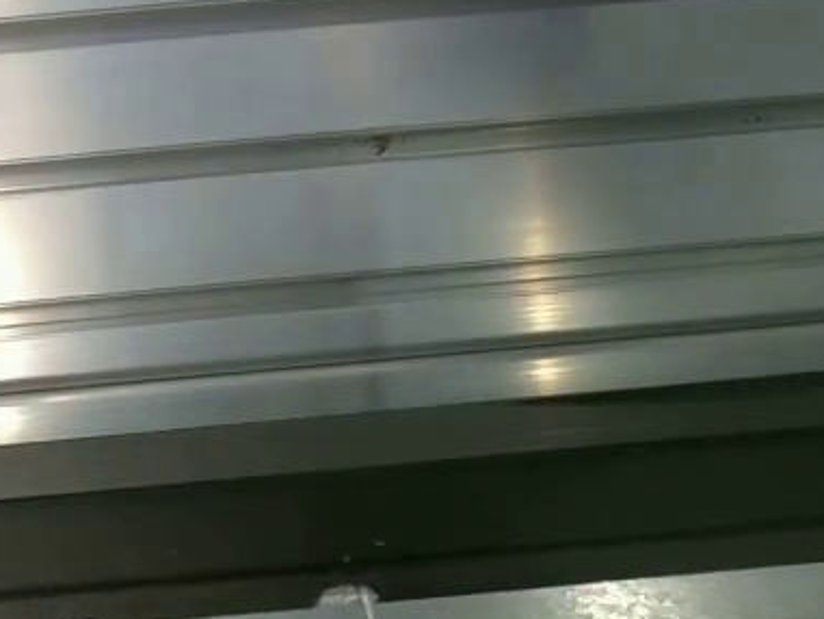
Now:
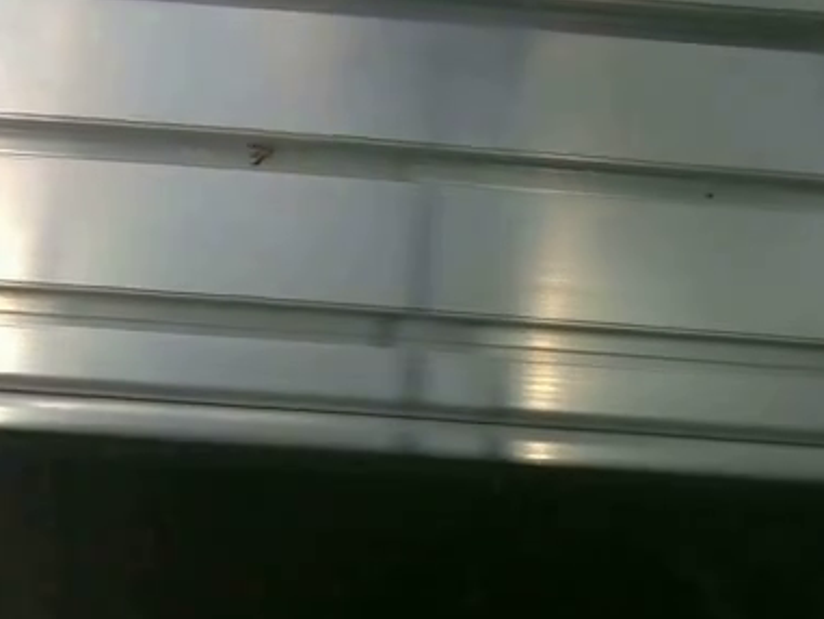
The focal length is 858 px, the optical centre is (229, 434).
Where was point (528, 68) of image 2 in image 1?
[592, 37]
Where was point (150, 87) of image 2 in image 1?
[281, 103]
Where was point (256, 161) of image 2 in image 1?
[379, 152]
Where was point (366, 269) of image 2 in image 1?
[480, 229]
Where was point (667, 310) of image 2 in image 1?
[729, 225]
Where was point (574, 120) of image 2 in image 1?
[635, 76]
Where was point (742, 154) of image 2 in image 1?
[779, 84]
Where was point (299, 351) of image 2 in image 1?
[434, 305]
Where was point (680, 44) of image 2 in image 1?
out of view
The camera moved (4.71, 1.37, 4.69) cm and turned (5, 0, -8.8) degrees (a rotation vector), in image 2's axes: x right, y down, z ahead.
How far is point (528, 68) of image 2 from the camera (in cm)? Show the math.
Same point in image 1: (592, 37)
Lens distortion: small
Without the rotation = (592, 37) rotated by (-5, 0, 8.8) degrees = (629, 182)
Disparity in y = 182 − 68 = 114 px
Pixels from centre = 182 − 434 = -252 px
Depth = (focal length × move down − pixels from centre × move ahead) / disparity = (858 × 1.37 − (-252) × 4.69) / 114 = (1175.46 − (-1181.88)) / 114 = 2357.34 / 114 = 20.7 cm
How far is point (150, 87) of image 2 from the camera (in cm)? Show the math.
Same point in image 1: (281, 103)
Lens distortion: small
Without the rotation = (281, 103) rotated by (-5, 0, 8.8) degrees = (322, 198)
Disparity in x = 322 − 150 = 172 px
Pixels from centre = 322 − 229 = 93 px
Depth = (focal length × move right − pixels from centre × move ahead) / disparity = (858 × 4.71 − 93 × 4.69) / 172 = (4041.18 − 436.17) / 172 = 3605.01 / 172 = 21.0 cm
